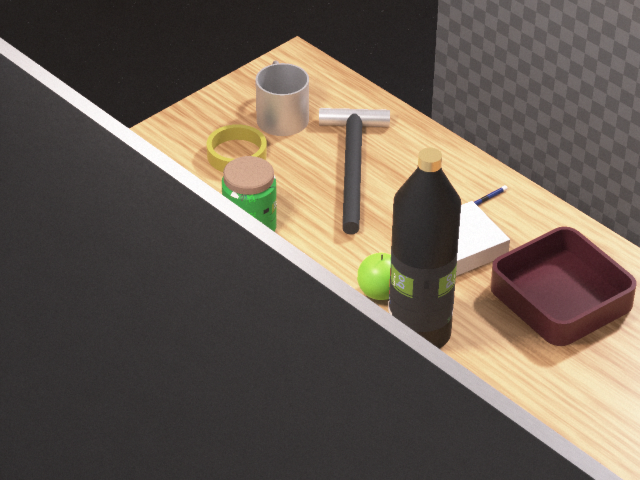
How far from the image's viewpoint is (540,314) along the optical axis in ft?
8.119

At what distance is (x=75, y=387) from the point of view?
8.667 feet

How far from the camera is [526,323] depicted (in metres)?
2.514

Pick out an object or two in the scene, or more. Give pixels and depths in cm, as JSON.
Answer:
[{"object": "bottle", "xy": [425, 250], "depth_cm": 234.5}]

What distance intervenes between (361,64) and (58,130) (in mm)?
2122

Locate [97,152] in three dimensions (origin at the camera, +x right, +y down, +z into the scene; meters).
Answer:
(-0.275, -0.108, 2.246)

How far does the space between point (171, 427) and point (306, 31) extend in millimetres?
2139

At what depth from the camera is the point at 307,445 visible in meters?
2.201

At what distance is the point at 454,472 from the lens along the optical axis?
198.1 cm

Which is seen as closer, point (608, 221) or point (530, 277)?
point (530, 277)

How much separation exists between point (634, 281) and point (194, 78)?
1.984m

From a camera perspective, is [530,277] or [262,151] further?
[262,151]

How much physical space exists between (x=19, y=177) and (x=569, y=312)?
0.778 m

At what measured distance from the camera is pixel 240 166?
2595mm

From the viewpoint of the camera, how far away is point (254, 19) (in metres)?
4.490

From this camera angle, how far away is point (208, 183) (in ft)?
8.968

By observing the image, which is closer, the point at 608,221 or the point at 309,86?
the point at 309,86

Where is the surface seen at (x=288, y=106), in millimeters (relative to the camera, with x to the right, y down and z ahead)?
(-48, -204, 2782)
